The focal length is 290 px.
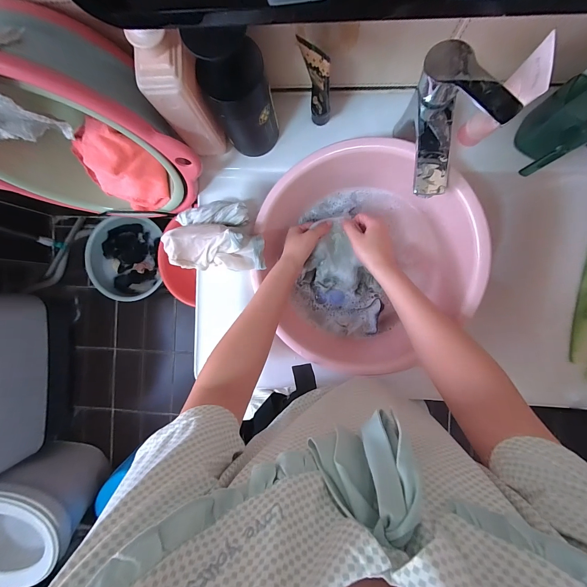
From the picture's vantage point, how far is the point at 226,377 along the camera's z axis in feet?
1.11

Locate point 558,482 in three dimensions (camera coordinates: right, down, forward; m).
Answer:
(0.188, 0.134, 0.203)

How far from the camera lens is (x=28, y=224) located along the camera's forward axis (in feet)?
4.48

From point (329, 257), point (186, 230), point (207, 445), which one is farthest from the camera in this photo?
point (329, 257)

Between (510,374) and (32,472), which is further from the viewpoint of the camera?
(32,472)

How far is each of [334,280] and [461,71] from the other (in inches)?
12.91

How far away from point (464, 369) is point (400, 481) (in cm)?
18.6

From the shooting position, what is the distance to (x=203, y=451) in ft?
0.82

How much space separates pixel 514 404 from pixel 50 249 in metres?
1.88

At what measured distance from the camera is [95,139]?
0.47 metres

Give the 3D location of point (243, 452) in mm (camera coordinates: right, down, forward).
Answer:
(-50, 160, 287)

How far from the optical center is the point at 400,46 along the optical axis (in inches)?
15.51

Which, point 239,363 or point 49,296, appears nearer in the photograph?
point 239,363

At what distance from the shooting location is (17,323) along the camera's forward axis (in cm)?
134.3

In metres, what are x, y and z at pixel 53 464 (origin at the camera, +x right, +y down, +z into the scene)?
(-1.200, 0.856, 1.428)

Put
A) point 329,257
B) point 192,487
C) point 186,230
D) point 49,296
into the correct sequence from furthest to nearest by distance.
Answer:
point 49,296
point 329,257
point 186,230
point 192,487

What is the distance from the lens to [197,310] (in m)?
0.51

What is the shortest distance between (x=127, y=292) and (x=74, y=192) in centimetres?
95.1

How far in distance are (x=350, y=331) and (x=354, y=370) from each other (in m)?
0.09

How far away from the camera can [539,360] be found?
495mm

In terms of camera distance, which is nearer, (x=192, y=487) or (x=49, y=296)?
(x=192, y=487)

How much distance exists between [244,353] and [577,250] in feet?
1.80

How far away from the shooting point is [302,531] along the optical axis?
0.18 metres
